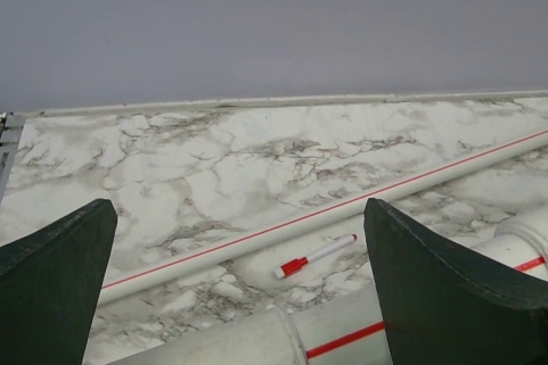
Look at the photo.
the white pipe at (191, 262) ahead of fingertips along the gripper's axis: 16.2 centimetres
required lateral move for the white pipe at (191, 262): left
